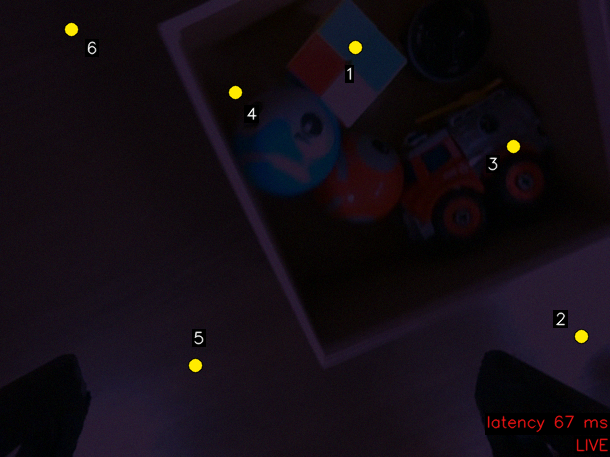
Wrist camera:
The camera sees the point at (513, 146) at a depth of 25.6 centimeters.
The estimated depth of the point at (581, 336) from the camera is 37.2 centimeters.
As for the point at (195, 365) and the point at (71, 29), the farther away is the point at (195, 365).
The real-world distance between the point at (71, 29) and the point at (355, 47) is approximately 18.1 centimeters.
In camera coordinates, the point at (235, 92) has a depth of 27.7 centimeters.
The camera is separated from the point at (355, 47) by 23.3 centimeters.
